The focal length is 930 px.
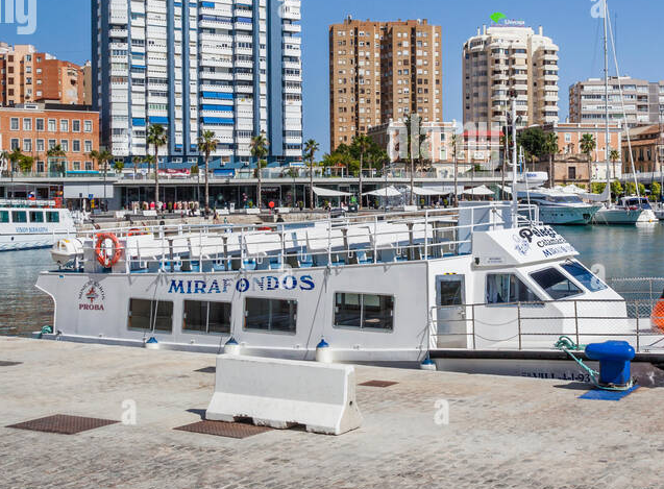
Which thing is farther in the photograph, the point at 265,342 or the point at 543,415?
the point at 265,342

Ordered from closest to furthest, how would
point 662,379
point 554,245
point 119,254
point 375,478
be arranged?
point 375,478 → point 662,379 → point 554,245 → point 119,254

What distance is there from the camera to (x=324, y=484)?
10.1m

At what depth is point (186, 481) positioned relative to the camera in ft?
34.2

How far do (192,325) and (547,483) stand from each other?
13820 millimetres

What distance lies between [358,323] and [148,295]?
612 centimetres

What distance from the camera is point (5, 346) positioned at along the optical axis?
21004 mm

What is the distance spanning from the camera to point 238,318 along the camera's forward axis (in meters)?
21.4

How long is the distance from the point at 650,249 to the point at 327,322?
204 feet

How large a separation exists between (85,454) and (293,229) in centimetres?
1174

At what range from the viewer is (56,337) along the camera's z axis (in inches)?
985

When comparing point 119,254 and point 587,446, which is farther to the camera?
point 119,254

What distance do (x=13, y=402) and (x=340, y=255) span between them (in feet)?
33.2

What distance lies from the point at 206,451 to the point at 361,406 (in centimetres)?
300

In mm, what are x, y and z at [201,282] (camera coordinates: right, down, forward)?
(-2967, 853, 22193)

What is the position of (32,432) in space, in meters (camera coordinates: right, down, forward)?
(-3.89, 2.45, 13.01)

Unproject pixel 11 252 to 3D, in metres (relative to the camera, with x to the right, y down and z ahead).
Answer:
(-26.11, 0.58, 80.74)

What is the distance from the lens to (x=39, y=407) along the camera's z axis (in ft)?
48.1

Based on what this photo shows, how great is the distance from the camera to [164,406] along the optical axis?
47.6ft

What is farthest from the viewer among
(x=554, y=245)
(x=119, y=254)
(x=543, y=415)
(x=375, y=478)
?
(x=119, y=254)

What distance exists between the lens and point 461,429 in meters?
12.3

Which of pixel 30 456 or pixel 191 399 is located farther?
pixel 191 399

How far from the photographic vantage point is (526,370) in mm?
17584
